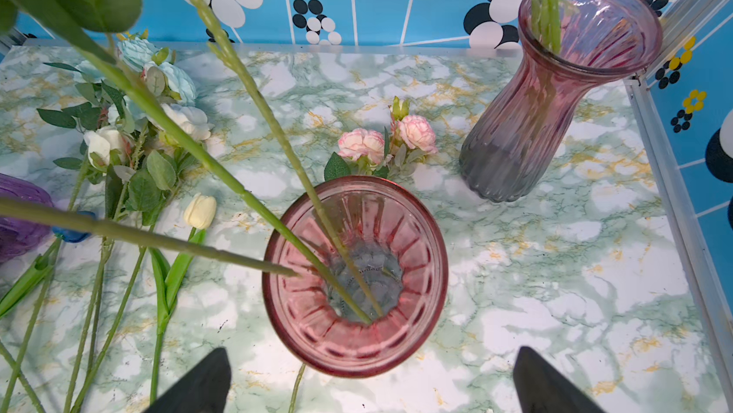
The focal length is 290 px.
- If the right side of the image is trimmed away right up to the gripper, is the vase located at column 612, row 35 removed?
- Yes
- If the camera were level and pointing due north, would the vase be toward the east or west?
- East
